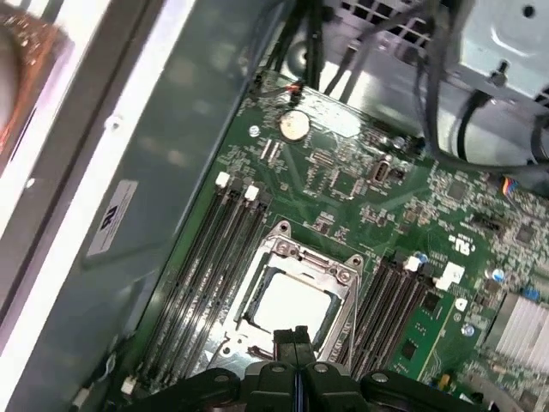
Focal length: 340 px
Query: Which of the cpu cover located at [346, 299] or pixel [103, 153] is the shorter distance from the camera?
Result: pixel [103, 153]
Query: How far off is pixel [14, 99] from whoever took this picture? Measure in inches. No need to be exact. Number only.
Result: 10
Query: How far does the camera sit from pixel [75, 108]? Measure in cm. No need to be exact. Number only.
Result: 8
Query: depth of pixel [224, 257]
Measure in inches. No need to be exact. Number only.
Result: 9
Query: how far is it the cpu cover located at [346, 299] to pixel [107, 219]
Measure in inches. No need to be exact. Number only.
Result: 7
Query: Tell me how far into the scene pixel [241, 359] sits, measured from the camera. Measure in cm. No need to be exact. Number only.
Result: 23
